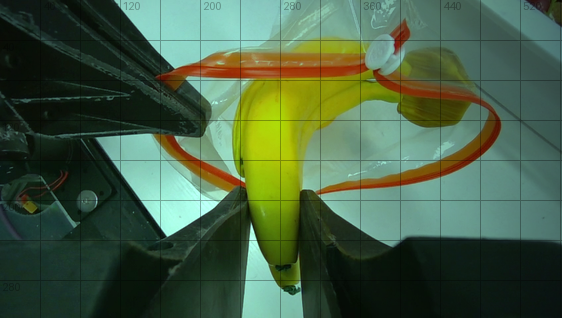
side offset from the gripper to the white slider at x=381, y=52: 47 mm to the right
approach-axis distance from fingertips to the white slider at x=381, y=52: 34 mm
